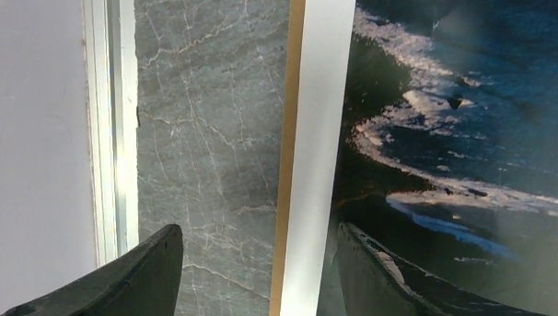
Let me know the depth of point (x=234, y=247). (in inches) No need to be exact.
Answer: 7 in
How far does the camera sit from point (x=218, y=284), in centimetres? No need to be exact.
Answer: 19 cm
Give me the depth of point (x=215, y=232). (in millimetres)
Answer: 181 mm
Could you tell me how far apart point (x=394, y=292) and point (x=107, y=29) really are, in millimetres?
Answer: 183 mm
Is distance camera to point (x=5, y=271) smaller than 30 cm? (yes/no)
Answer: yes
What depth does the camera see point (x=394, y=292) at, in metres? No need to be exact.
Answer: 0.08 m
